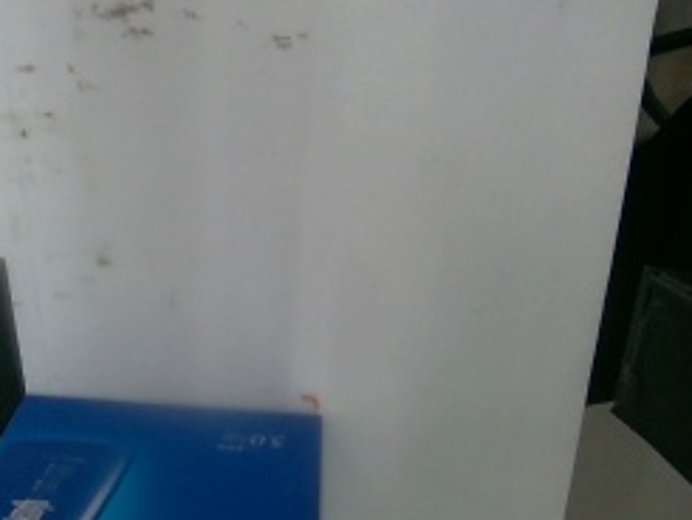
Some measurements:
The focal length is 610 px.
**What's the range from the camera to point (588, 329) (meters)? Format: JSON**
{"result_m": 0.329}

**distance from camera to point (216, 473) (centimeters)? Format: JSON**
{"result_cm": 28.2}

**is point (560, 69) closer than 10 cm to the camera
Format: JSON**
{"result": false}

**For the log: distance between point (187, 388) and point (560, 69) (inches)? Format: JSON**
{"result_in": 9.6}

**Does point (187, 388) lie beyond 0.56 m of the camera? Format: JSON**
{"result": false}

